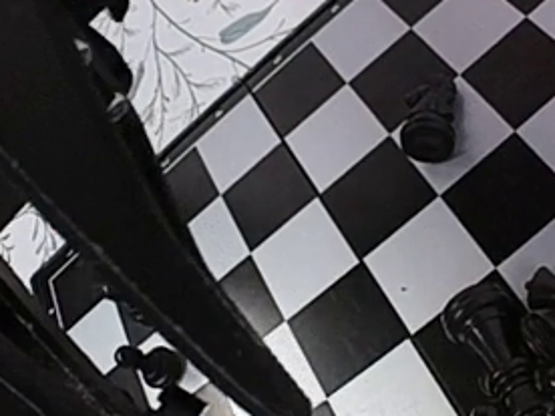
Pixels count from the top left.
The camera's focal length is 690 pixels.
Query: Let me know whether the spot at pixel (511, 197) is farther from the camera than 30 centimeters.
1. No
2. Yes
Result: 1.
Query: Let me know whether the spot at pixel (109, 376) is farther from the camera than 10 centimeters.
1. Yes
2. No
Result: 1.
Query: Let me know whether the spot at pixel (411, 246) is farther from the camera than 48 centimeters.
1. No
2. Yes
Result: 1.
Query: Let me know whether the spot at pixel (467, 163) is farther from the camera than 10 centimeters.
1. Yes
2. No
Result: 1.
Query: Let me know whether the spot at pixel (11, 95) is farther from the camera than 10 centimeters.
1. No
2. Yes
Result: 1.
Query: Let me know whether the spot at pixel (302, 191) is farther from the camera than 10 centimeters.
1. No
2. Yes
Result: 2.
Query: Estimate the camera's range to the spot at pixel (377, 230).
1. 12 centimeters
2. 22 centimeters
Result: 2.
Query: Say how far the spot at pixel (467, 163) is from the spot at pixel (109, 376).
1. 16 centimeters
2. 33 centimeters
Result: 1.
